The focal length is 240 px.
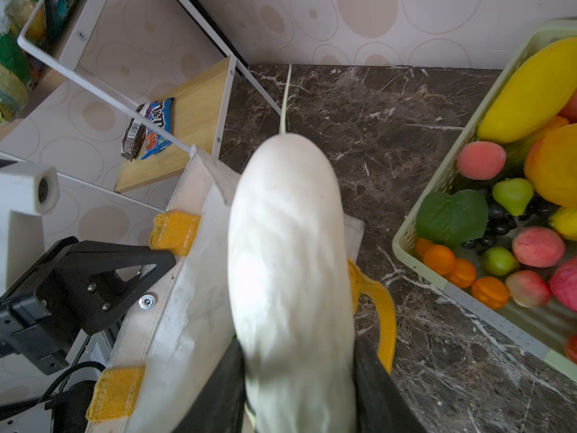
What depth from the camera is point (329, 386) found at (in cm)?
7.2

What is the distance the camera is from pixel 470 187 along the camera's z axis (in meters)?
0.28

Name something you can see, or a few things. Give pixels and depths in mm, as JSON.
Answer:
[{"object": "white radish", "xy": [288, 243], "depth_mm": 74}]

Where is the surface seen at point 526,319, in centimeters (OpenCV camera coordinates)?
(25.7, 10.4, 24.7)

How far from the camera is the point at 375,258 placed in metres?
0.35

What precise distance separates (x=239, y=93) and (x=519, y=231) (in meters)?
0.67

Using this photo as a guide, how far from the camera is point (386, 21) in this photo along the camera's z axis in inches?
15.40

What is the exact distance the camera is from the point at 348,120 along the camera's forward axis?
45.4 centimetres

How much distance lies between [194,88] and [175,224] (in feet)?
1.09

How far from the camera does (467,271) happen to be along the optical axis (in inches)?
10.45

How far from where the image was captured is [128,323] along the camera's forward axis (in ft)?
0.79

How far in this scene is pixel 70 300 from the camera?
0.20 m

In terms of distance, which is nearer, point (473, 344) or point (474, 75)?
point (473, 344)

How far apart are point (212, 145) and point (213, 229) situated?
156 millimetres

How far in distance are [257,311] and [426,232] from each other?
0.870 feet

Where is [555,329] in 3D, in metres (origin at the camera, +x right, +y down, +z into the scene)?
(0.274, 0.108, 0.234)

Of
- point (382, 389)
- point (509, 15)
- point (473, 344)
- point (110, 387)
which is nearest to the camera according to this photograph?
point (382, 389)

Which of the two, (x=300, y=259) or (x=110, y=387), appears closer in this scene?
(x=300, y=259)
